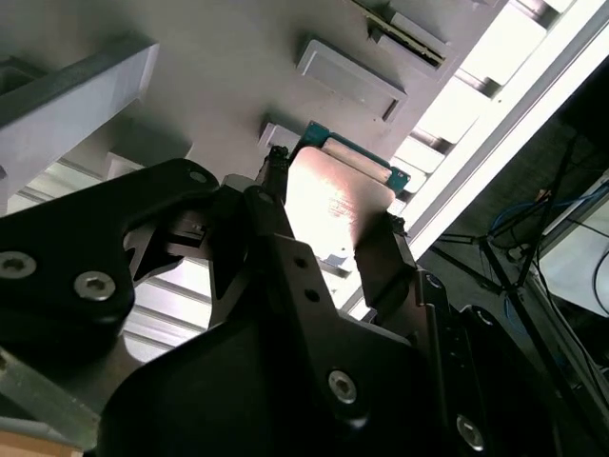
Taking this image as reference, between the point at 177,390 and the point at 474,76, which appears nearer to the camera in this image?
the point at 177,390

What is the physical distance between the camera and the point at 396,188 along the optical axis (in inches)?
5.63

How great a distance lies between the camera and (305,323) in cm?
7.1

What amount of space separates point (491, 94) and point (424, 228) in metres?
0.10

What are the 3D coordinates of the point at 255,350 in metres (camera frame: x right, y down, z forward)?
(-0.009, 0.023, 0.070)

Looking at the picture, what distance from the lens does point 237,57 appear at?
0.20m

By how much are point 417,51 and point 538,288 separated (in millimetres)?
1135

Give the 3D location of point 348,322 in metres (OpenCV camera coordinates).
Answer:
(0.010, 0.021, 0.085)

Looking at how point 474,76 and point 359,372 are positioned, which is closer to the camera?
point 359,372

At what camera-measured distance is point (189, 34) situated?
190mm

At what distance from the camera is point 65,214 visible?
2.89 inches

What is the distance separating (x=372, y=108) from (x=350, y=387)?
16.7 centimetres

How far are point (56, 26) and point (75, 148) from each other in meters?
0.07

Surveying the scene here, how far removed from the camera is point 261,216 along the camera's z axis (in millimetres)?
100

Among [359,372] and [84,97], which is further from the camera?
[84,97]

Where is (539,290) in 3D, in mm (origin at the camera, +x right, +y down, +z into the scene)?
(683, 186, 1082)

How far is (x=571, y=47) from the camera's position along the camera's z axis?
0.637ft

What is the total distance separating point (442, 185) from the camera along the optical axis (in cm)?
24.5

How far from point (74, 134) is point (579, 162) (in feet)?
4.38

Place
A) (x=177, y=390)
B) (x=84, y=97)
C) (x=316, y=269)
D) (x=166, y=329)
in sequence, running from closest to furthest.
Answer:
(x=177, y=390) < (x=316, y=269) < (x=84, y=97) < (x=166, y=329)

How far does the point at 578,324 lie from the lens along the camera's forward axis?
150.0 cm

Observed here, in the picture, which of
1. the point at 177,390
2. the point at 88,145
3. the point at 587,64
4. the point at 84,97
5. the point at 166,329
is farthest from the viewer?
the point at 166,329

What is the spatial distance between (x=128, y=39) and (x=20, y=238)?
162 mm
